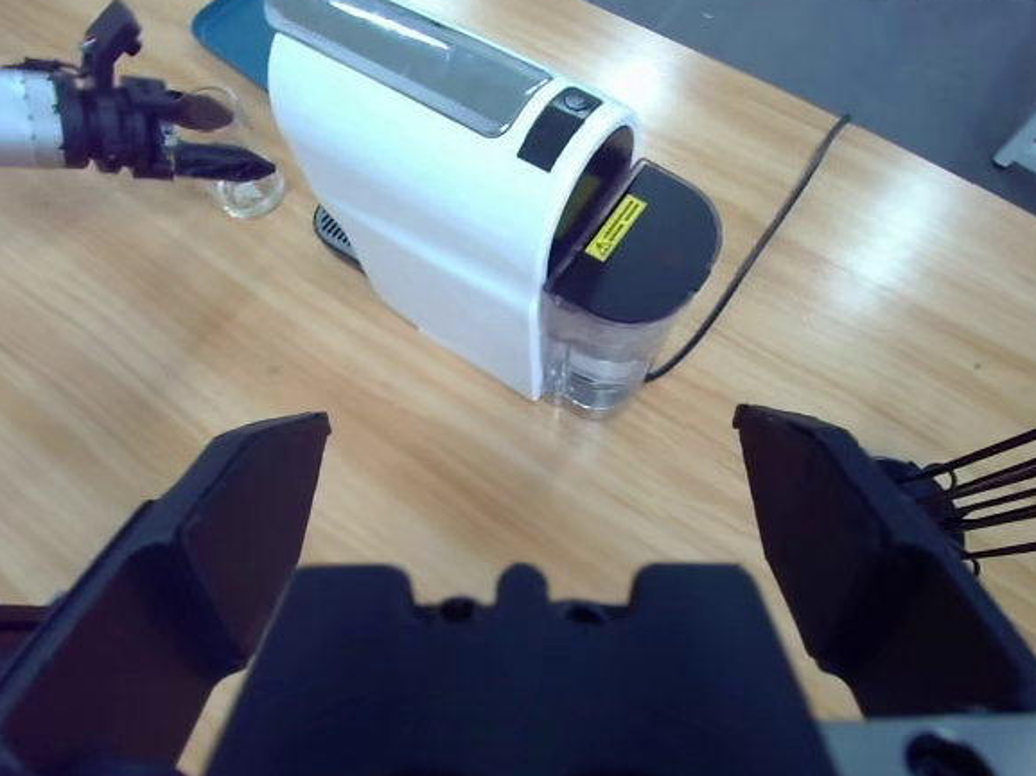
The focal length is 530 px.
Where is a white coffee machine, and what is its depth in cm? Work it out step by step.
Location: (491, 194)
Edge pixels: (270, 63), (675, 313)
Size in pixels = √((675 − 270)² + (313 − 63)²) = 476 px
Actual size ≈ 25.8 cm
Depth = focal length × actual size / size in pixels = 530 × 25.8 / 476 = 28.7 cm
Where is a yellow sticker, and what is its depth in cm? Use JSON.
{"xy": [631, 207], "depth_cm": 30.0}
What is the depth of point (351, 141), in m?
0.289
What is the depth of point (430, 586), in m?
0.406
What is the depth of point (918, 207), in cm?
49.3
